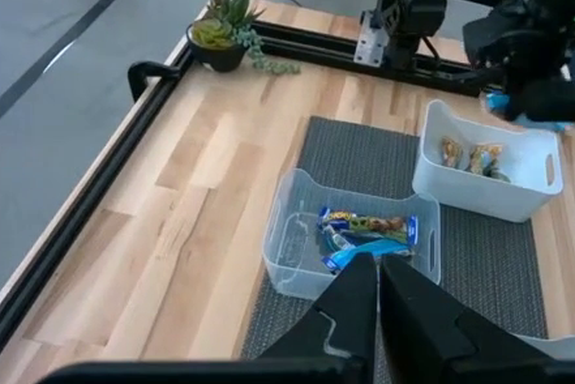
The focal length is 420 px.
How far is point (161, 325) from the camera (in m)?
0.469
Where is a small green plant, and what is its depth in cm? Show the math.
Pixel: (211, 32)
Edges: (192, 33), (232, 33)
Span in pixels = 232 - 192 = 40 px
True span ~ 6.4 cm
Depth = focal length * true span / span in pixels = 420 * 6.4 / 40 = 67.2 cm
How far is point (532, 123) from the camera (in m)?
0.549
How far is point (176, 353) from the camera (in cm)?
45.4
